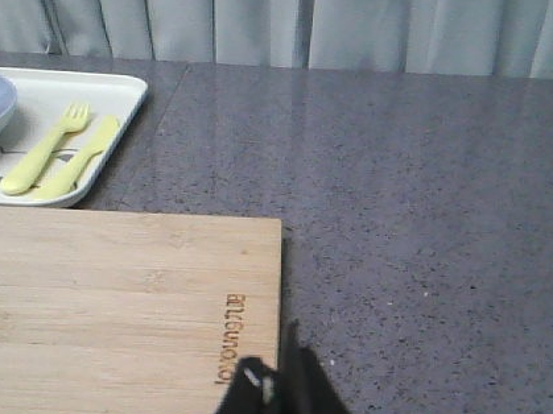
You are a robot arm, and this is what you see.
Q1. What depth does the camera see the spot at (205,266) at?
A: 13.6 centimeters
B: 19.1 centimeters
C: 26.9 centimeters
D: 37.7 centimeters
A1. D

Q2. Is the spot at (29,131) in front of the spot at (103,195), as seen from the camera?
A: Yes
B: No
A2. B

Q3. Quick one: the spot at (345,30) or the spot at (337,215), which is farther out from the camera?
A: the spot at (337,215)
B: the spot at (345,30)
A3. B

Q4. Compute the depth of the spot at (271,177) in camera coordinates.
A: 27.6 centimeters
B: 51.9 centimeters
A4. B

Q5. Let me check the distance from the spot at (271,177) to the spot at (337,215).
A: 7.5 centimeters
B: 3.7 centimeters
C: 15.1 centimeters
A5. A

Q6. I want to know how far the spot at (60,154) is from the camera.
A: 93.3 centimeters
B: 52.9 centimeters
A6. B

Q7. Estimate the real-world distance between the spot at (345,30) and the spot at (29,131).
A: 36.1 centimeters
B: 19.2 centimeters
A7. A

